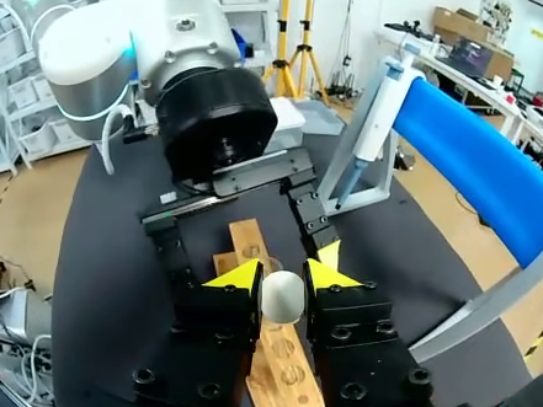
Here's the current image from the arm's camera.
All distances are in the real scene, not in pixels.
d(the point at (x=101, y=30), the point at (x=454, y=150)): 357 mm
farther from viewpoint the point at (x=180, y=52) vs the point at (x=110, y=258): the point at (x=110, y=258)
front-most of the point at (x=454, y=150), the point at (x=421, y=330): the point at (x=454, y=150)
